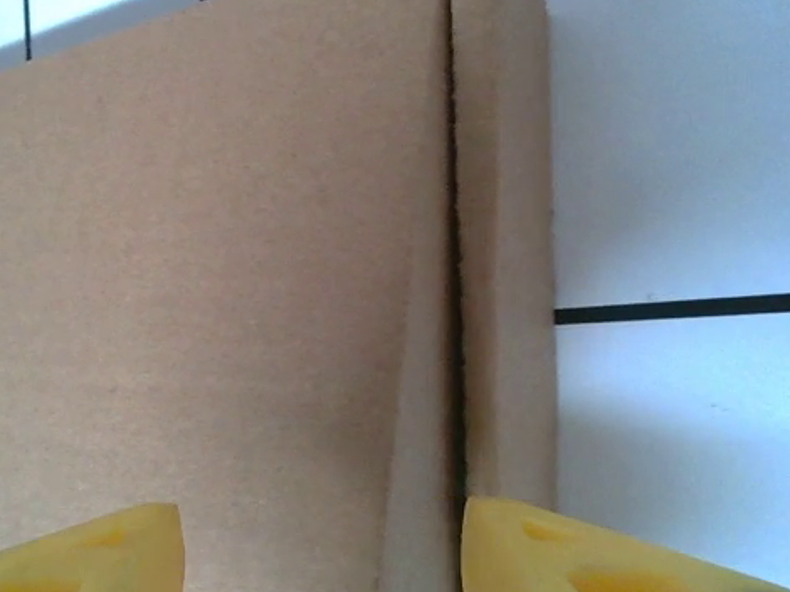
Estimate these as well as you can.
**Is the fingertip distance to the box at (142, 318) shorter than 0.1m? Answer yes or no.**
Yes.

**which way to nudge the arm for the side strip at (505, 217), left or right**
Right.

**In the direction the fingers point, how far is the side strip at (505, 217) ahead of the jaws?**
Approximately 5.3cm.

